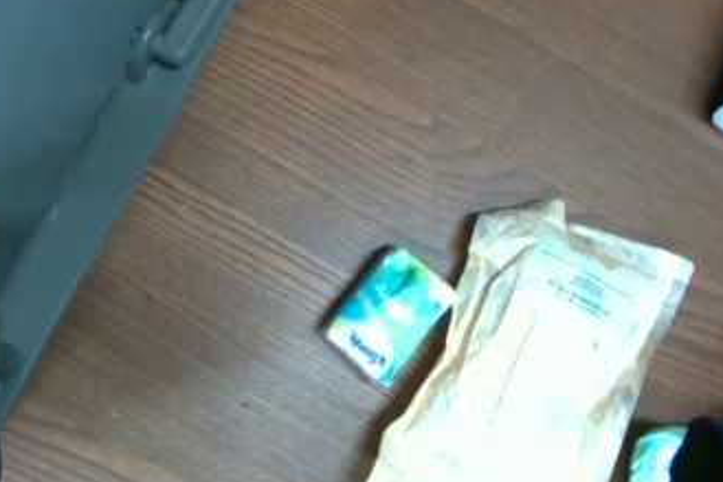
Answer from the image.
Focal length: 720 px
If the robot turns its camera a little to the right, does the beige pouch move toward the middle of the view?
yes
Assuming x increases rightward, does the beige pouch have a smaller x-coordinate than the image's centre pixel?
no
